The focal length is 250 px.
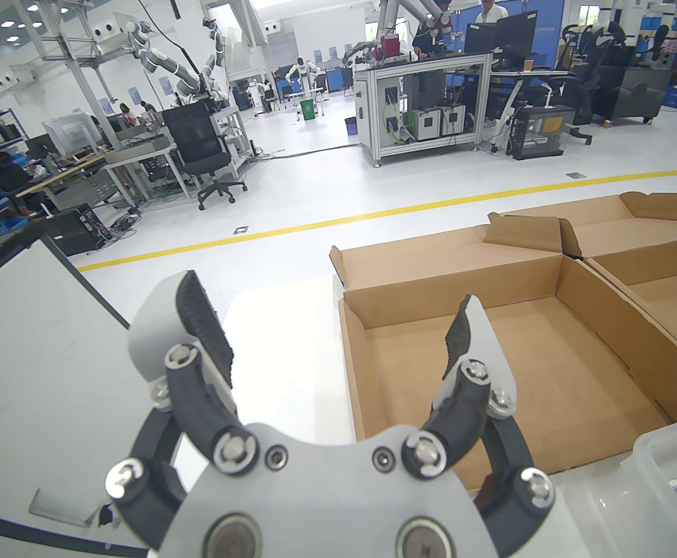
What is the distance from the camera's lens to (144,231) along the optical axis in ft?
8.893

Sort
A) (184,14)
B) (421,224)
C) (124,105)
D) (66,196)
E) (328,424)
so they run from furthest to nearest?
(124,105) > (184,14) > (66,196) > (421,224) > (328,424)

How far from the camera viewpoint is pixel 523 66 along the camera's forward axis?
7.123 ft

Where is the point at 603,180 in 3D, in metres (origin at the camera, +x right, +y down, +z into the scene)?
(2.265, -0.842, 1.909)

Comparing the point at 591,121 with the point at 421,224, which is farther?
the point at 591,121

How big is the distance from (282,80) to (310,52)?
1019mm

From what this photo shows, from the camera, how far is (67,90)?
10.277 feet

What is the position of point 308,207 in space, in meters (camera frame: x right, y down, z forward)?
(-0.207, -0.706, 2.382)

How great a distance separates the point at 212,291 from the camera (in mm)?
1689

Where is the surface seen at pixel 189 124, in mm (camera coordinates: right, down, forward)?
(-1526, -1707, 2638)

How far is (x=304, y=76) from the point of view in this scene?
5.357m

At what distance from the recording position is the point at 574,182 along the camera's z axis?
6.413 ft

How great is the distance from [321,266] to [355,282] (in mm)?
1329

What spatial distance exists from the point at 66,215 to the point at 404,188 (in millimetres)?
3427

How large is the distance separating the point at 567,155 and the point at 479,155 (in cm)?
82.0

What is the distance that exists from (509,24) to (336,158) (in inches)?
84.06

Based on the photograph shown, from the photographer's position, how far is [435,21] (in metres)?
2.372

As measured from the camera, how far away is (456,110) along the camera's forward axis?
260.2 centimetres

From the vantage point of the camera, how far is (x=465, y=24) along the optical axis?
2687 mm

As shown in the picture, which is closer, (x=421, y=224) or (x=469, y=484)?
(x=469, y=484)

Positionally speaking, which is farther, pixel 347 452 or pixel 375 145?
pixel 375 145

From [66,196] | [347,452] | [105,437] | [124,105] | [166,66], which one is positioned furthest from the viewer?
[124,105]

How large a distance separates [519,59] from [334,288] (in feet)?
10.696
